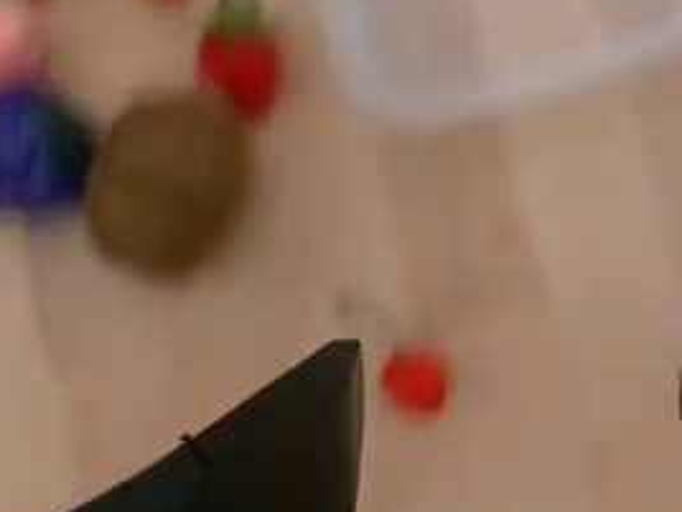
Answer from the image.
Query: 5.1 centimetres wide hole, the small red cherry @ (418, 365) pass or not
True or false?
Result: True
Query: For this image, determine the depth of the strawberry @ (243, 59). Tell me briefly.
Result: I'd say 28.6 centimetres.
